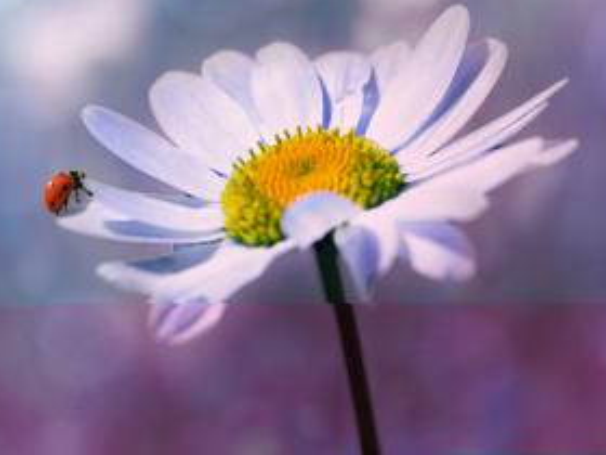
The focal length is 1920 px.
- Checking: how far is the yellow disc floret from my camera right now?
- ~17.0 cm
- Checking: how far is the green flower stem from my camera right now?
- ~17.3 cm
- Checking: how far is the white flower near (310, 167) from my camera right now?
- ~17.1 cm
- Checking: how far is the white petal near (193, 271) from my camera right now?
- ~17.1 cm
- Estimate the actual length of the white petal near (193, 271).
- ~1.6 cm
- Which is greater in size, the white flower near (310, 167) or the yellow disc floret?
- the white flower
